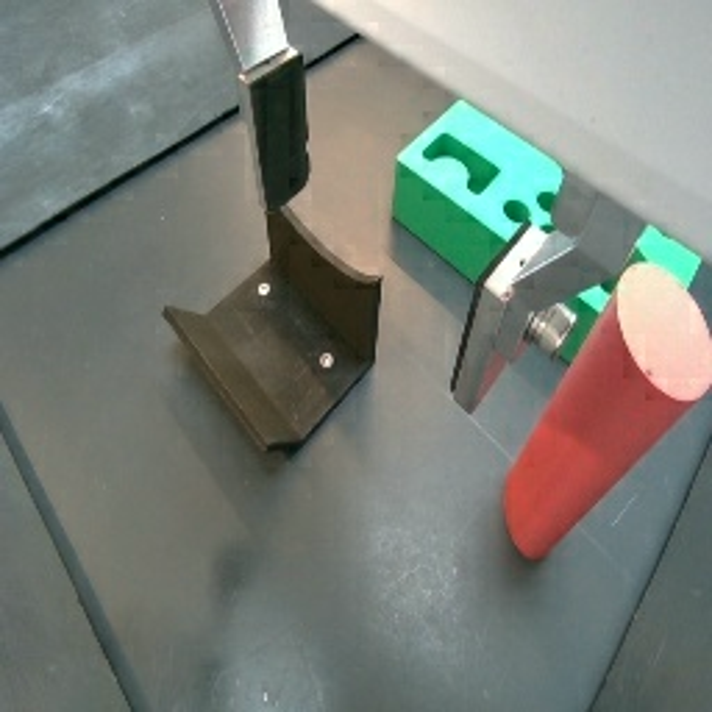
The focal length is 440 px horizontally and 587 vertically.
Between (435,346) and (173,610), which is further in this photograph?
(435,346)

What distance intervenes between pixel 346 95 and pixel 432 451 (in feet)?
1.145

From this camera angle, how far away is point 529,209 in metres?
0.353

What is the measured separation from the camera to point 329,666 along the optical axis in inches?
9.88

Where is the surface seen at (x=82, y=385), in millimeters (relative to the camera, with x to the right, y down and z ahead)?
(-204, 17, 331)

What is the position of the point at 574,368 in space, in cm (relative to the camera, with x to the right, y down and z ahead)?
(10.9, 0.4, 20.7)

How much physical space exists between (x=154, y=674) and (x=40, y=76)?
40.2cm

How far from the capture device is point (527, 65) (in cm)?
6.9

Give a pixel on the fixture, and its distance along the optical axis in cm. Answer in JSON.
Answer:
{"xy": [282, 337], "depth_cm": 34.6}

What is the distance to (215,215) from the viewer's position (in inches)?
16.36

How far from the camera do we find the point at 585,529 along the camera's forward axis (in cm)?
28.9

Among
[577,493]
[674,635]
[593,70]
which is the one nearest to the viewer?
[593,70]

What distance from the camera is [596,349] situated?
0.614ft

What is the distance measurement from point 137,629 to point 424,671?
17.1 centimetres

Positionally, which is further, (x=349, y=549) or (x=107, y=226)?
(x=107, y=226)

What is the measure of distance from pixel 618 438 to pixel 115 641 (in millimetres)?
281

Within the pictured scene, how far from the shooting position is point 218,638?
0.256m

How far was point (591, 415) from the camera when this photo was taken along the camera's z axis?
0.631 feet
